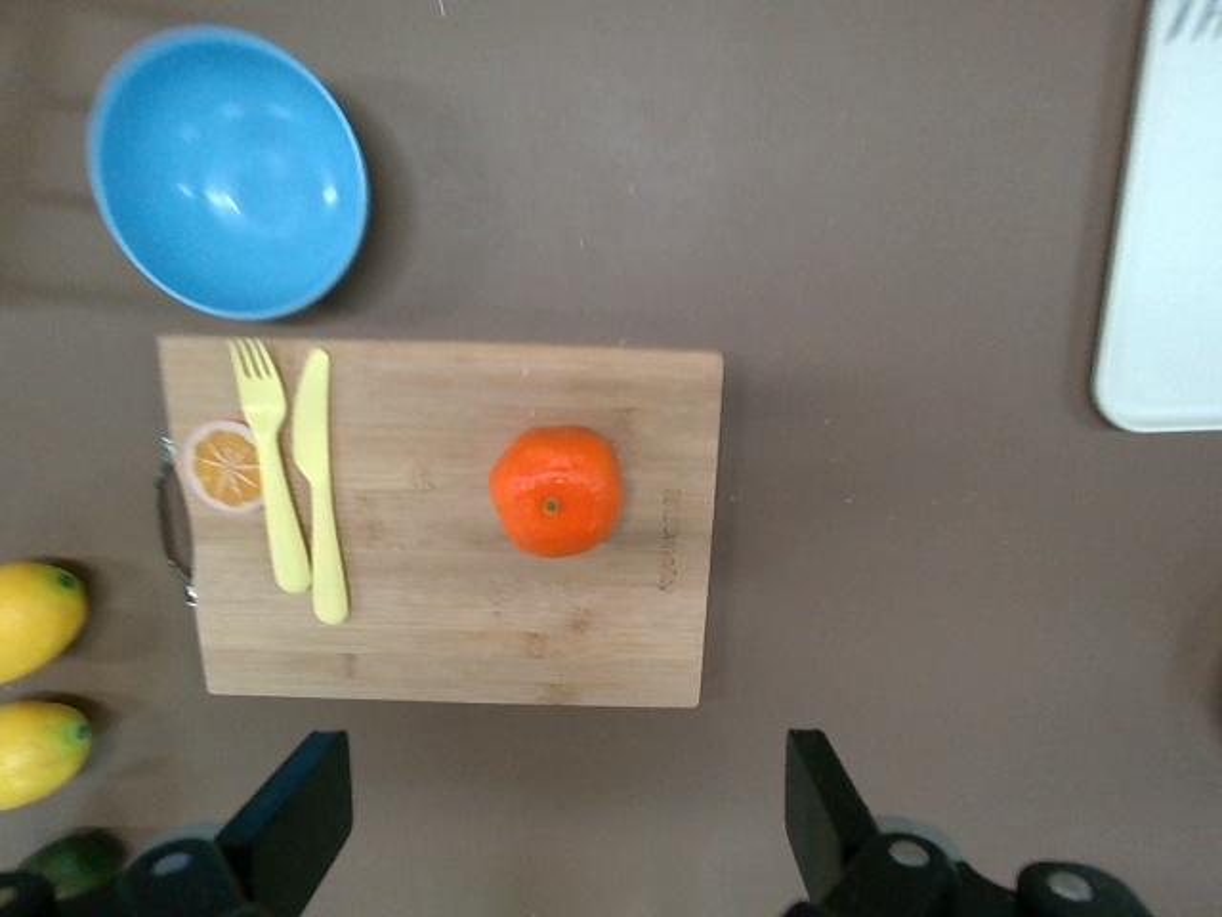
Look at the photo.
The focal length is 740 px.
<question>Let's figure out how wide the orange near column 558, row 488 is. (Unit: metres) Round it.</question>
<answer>~0.07 meters</answer>
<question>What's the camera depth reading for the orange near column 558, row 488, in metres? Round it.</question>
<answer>~0.39 meters</answer>
